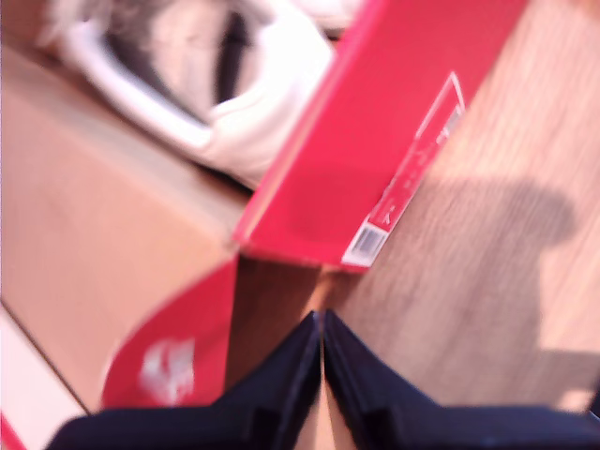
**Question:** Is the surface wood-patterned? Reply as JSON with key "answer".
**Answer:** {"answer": "yes"}

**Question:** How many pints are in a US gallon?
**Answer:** There are 8 pints in a US gallon.

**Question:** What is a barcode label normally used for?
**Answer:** Scanning to identify a product.

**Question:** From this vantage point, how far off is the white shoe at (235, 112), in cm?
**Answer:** about 15.9 cm

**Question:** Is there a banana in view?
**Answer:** No, there isn't.

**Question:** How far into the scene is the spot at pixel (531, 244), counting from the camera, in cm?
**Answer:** about 19.1 cm

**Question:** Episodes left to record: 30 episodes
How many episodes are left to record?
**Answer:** There are 30 episodes left to record.

